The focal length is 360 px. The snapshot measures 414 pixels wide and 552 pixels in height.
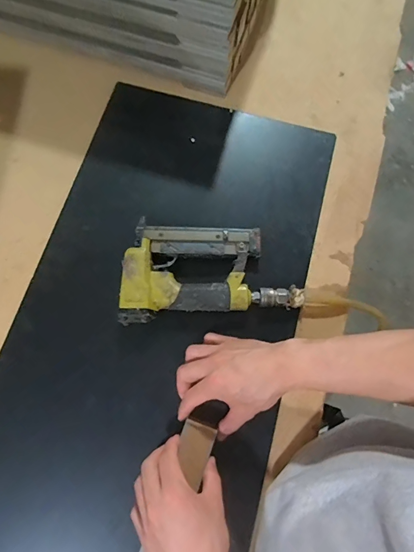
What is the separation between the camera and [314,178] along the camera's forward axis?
545 mm

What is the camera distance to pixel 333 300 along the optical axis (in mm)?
495

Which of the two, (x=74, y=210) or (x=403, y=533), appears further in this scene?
(x=74, y=210)

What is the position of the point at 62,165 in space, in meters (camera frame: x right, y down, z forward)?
(-0.226, -0.173, 0.555)

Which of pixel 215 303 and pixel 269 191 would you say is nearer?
pixel 215 303

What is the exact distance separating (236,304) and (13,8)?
0.58 m

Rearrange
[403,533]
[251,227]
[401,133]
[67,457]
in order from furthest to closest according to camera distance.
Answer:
[401,133]
[251,227]
[67,457]
[403,533]

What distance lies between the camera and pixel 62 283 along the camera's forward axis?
0.51m

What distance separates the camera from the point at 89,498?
43.8cm

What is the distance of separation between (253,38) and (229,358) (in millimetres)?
550

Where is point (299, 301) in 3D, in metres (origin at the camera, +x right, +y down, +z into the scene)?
(0.125, 0.035, 0.477)

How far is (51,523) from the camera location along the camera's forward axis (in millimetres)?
429

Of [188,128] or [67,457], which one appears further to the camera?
[188,128]

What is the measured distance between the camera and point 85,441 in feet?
1.49

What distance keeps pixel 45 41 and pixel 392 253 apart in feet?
4.26

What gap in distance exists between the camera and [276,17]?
0.64 meters

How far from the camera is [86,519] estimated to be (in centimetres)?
43.1

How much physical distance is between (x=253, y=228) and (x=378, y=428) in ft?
0.98

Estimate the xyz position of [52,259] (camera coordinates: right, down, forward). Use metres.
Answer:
(-0.223, -0.024, 0.514)

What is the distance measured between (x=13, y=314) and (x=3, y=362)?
6.5cm

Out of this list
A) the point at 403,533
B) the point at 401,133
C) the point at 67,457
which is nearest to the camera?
the point at 403,533

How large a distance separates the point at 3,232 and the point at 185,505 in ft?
1.44

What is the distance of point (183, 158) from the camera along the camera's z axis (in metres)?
0.56
